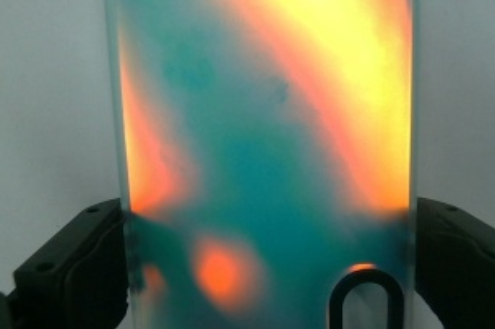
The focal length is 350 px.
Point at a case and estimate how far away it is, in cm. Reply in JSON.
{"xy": [262, 85], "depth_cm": 7.4}
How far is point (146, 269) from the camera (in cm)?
8.0
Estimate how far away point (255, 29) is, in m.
0.073
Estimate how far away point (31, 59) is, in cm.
9.4
